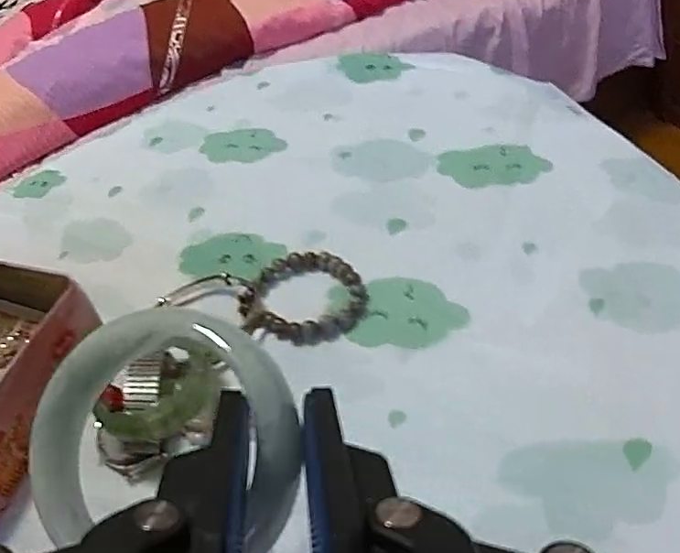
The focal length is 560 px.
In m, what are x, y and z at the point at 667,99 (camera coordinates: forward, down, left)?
(1.265, -0.460, -0.895)

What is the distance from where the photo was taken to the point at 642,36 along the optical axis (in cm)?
113.7

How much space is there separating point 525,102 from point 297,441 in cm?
32.2

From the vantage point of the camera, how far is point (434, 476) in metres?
0.206

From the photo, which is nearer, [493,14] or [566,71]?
[493,14]

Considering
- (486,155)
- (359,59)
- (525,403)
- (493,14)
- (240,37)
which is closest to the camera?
(525,403)

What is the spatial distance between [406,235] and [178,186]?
17.9cm

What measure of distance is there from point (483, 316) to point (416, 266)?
4.8 centimetres

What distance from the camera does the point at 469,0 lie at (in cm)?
99.5

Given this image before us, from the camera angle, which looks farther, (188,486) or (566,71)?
(566,71)

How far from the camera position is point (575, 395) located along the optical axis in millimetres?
214

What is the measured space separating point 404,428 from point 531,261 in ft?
0.356

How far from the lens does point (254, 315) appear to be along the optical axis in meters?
0.280

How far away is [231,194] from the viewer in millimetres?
366

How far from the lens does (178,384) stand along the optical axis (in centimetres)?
22.8

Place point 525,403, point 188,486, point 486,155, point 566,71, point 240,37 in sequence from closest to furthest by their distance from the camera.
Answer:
point 188,486, point 525,403, point 486,155, point 240,37, point 566,71

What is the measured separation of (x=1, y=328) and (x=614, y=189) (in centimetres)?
38.2

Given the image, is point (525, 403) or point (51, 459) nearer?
point (51, 459)

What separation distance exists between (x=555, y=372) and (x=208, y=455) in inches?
6.86

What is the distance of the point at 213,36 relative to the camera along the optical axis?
87.9 centimetres

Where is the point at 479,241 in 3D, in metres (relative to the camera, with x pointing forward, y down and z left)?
(0.290, -0.018, -0.074)

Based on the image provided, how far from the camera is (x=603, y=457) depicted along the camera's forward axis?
0.624 feet

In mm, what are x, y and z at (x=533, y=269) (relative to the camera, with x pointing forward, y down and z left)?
(267, -3, -96)
